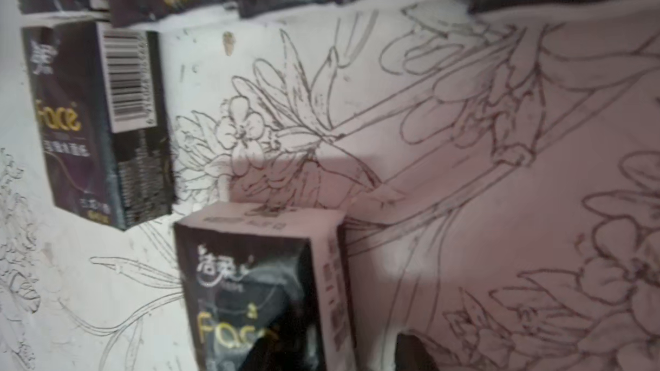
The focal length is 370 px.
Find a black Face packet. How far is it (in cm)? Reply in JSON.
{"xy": [260, 259], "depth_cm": 8.9}
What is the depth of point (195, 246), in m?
0.099
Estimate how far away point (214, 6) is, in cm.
8.3
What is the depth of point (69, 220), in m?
0.183
